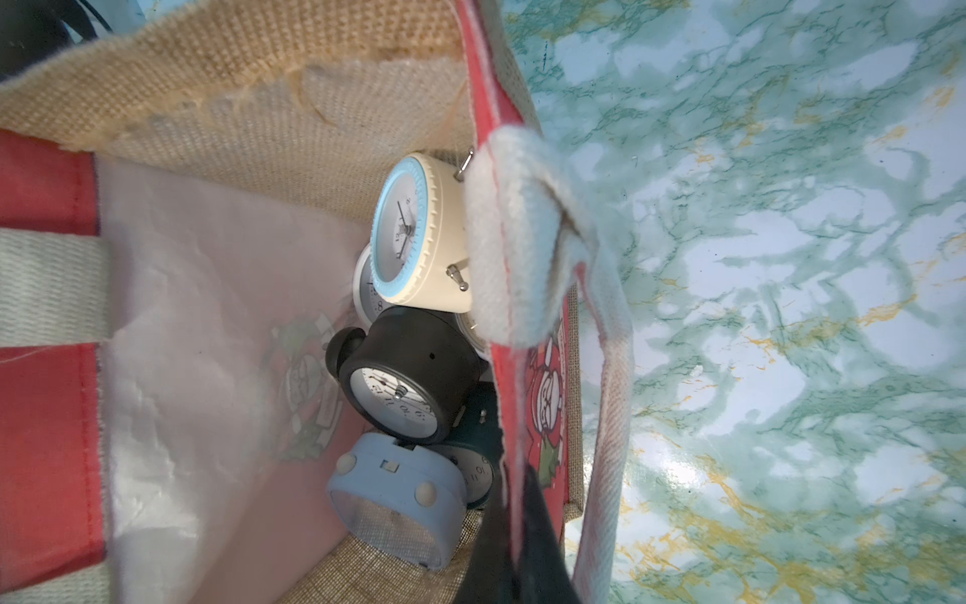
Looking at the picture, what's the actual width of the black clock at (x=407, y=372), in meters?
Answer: Looks like 0.089 meters.
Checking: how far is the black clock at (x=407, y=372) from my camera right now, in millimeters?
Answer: 210 millimeters.
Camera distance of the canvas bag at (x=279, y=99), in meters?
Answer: The depth is 0.113 meters.
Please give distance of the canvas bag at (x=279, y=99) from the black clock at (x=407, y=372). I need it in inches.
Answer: My estimate is 5.7 inches.
